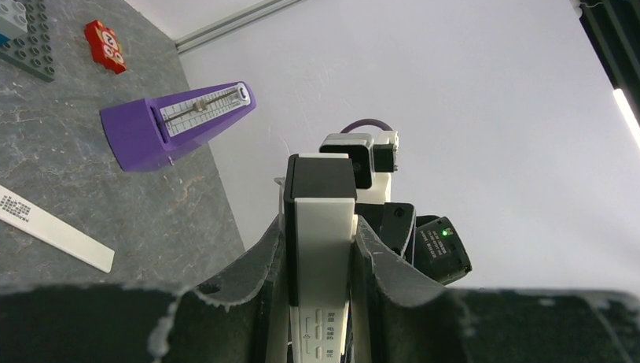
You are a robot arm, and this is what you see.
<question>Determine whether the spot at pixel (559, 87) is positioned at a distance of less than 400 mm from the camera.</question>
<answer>no</answer>
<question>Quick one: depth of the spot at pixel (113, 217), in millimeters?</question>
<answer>About 426 mm.</answer>
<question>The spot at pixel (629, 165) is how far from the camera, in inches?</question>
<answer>The camera is 29.7 in from the spot at pixel (629, 165).</answer>
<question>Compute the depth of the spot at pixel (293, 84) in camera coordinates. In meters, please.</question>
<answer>Maybe 0.870 m.</answer>
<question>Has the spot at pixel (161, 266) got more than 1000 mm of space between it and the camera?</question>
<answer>no</answer>
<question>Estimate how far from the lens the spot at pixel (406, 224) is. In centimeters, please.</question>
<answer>The spot at pixel (406, 224) sits about 23.4 cm away.</answer>
